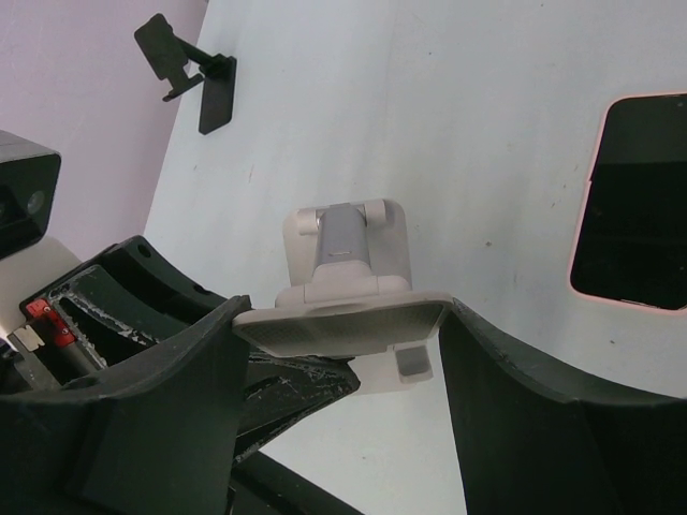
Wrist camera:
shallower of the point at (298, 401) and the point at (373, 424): The point at (298, 401)
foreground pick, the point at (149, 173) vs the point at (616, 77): The point at (616, 77)
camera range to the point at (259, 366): 18 centimetres
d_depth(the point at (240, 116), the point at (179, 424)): 52 centimetres
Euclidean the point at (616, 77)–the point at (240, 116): 47 centimetres
